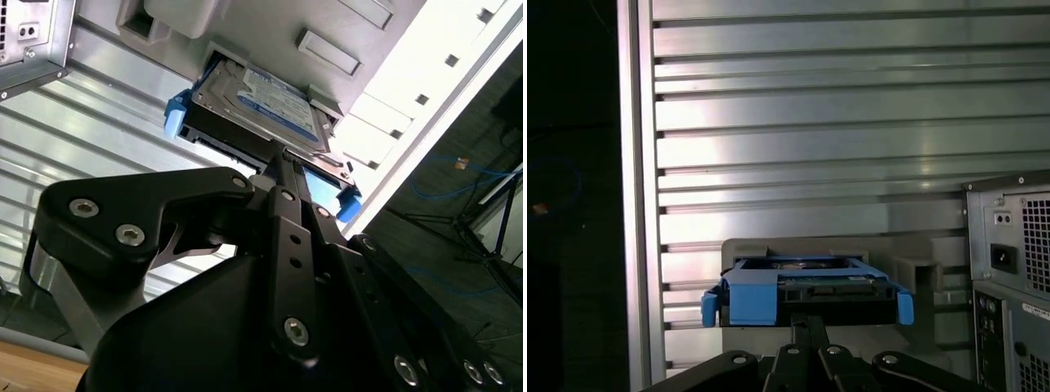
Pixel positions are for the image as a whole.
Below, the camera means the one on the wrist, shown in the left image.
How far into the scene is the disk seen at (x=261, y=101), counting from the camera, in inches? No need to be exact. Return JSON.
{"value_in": 8}
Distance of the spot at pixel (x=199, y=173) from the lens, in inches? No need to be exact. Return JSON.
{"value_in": 4}
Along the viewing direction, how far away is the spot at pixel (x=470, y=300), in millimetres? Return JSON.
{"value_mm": 1575}
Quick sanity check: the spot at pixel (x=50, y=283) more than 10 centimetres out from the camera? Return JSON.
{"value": false}
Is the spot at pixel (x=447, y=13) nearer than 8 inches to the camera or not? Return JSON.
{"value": false}
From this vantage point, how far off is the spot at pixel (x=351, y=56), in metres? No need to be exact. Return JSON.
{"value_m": 0.28}
